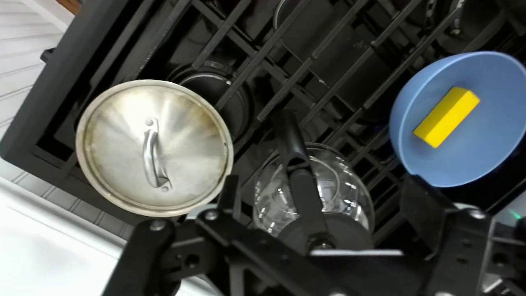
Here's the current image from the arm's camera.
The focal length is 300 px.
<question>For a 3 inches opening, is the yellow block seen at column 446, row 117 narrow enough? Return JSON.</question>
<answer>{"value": true}</answer>
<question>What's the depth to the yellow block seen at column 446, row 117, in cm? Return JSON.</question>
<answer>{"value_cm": 40}</answer>
